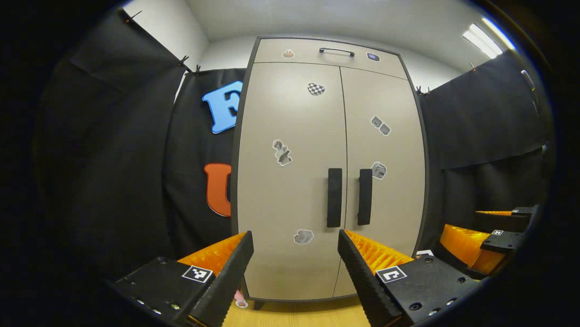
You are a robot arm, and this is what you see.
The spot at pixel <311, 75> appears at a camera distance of 40.3 cm.
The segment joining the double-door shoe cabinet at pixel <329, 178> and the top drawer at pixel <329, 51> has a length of 43.7 cm.
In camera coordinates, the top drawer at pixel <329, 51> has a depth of 41.6 cm.
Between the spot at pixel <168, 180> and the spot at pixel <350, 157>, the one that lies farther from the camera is the spot at pixel <168, 180>.
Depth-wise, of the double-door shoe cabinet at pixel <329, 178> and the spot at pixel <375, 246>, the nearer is the spot at pixel <375, 246>.
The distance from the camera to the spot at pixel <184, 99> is 82.6 cm.
